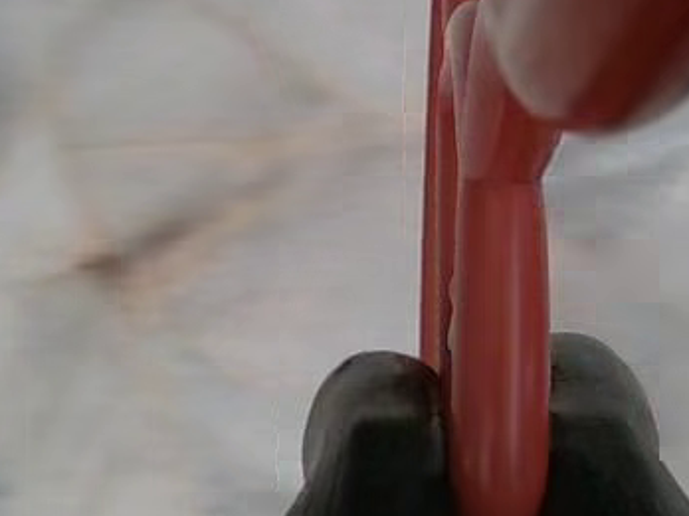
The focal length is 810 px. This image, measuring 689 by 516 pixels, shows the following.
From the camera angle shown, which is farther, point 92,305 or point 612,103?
point 92,305

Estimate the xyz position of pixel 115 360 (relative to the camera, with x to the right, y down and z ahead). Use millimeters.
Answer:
(-178, 82, 648)

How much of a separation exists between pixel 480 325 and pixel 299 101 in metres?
0.604

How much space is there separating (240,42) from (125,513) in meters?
0.392

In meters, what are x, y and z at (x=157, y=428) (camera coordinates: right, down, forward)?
(-0.144, 0.133, 0.634)

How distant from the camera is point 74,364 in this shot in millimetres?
658

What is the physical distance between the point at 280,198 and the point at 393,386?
57.2cm

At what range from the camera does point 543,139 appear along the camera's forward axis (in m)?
0.076

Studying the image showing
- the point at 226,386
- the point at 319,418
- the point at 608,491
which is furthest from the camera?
the point at 226,386

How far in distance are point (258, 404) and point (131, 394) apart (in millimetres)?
101

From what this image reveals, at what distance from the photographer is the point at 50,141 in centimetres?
75.9

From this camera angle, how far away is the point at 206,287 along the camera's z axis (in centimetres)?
64.1

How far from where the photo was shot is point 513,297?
6.9cm

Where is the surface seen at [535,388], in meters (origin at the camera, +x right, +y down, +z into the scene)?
(0.016, 0.011, 0.067)

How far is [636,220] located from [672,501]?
23.29 inches

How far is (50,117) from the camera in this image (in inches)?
30.46

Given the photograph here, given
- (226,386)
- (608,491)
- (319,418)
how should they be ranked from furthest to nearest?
(226,386) > (319,418) > (608,491)

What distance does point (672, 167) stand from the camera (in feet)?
2.029

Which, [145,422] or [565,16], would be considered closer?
[565,16]

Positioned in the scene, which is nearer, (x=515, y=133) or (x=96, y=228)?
(x=515, y=133)

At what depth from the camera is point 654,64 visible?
0.072 meters

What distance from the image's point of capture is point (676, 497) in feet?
0.201
